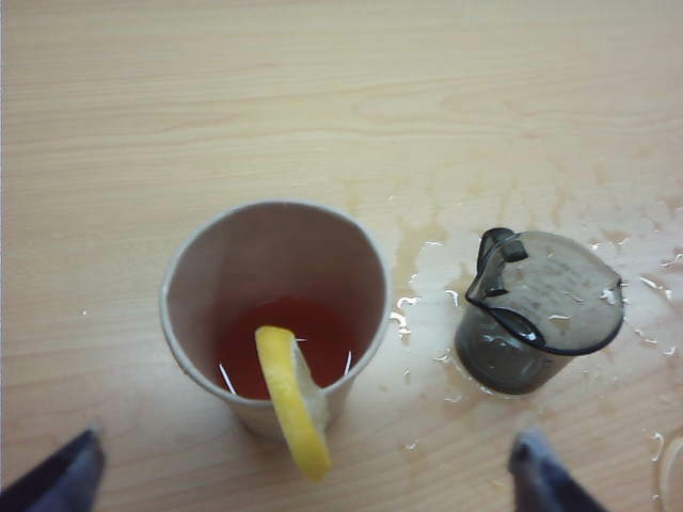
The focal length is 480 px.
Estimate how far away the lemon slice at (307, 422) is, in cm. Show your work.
Actual size ≈ 4.1 cm
Opposite edges: (272, 327), (326, 474)
Size in the image = sqrt((326 - 272)^2 + (474 - 327)^2) = 157 px
Distance from the camera = focal length * actual size / size in the image = 480 * 4.1 / 157 = 12.5 cm
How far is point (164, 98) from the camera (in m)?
0.341
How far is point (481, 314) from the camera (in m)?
0.209
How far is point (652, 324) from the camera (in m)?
0.264
